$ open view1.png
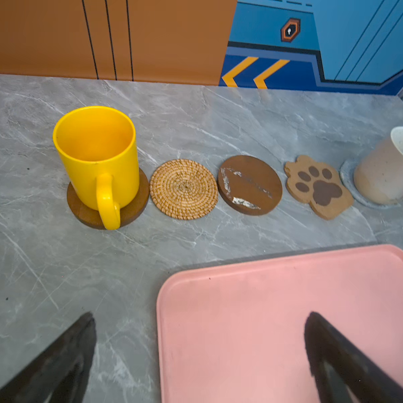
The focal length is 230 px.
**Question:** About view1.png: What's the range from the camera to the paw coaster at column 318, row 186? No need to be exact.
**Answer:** 40 cm.

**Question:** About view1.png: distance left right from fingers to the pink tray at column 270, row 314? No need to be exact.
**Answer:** Right by 9 cm.

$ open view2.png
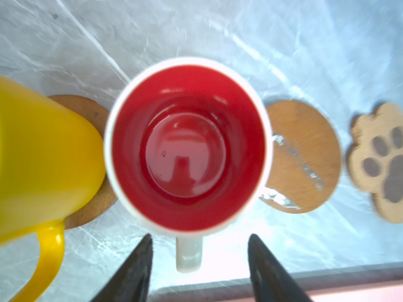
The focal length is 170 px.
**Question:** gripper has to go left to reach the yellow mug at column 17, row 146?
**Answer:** Yes.

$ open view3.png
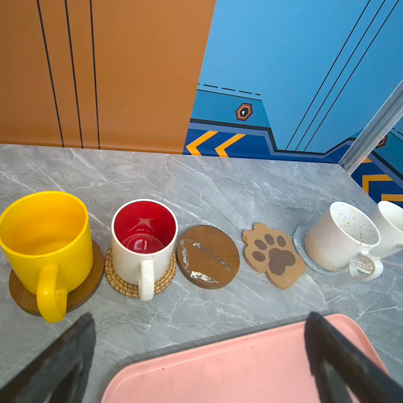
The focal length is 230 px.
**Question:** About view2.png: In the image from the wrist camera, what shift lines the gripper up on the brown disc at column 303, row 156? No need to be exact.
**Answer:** Right by 11 cm, up by 0 cm.

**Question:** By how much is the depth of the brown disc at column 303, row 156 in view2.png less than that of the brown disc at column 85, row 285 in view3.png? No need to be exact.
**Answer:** 12 cm.

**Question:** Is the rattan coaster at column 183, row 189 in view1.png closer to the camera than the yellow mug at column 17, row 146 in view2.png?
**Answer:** No.

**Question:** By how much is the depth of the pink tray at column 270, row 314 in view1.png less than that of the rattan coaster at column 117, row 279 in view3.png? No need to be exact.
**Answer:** 4 cm.

